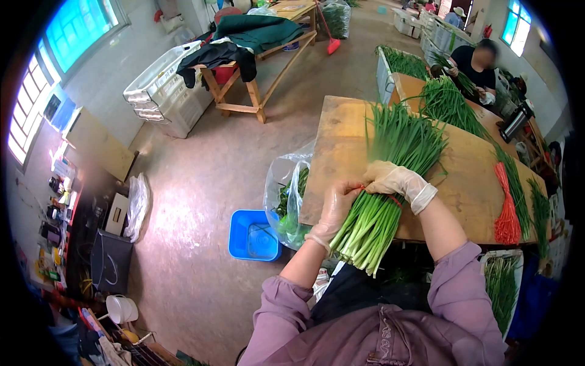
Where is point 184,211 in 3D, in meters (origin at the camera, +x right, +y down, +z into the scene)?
(-0.725, 0.227, 1.093)

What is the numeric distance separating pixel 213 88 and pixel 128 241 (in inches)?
53.86

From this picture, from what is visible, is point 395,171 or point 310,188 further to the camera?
point 310,188

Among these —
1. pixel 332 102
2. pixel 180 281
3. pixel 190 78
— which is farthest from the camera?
pixel 190 78

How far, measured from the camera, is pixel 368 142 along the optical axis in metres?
0.511

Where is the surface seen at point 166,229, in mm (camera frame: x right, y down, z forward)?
(-866, 354, 1034)

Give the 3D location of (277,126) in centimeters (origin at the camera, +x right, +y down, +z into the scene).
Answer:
(-11.3, -38.0, 134.6)

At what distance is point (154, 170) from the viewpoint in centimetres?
128.8

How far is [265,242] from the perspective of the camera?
961 millimetres

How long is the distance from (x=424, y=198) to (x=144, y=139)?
7.119 ft

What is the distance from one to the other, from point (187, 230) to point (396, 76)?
62.17 inches

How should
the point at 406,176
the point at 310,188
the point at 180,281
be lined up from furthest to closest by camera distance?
the point at 180,281 > the point at 310,188 > the point at 406,176

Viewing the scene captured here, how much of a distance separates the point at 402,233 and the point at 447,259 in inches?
7.76

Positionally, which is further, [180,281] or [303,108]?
[303,108]

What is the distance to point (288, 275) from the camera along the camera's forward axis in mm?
315

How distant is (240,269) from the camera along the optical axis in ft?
3.013

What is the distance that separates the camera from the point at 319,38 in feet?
6.770

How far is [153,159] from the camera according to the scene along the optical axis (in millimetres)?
1347

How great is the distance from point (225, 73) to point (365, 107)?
58.77 inches

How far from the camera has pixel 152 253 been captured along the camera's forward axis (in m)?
0.967

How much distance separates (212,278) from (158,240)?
50.5 cm

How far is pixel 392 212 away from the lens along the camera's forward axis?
0.329m

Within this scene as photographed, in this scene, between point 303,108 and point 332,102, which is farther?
point 303,108
